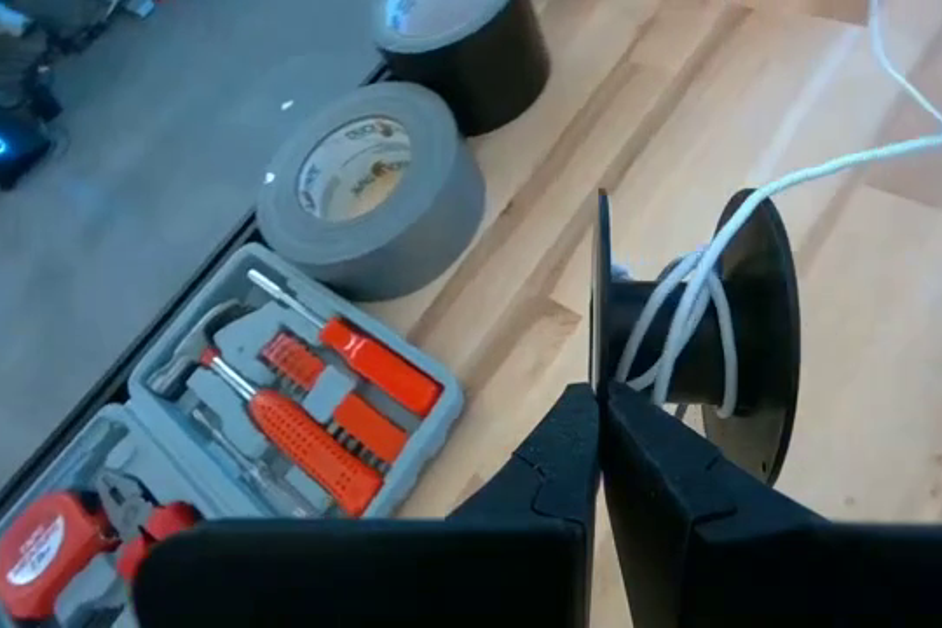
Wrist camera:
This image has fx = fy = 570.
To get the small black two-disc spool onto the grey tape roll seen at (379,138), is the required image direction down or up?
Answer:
up
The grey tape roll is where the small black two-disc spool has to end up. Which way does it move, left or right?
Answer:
left
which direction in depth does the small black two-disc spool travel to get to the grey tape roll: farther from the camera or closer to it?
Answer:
farther
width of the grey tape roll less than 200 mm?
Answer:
yes
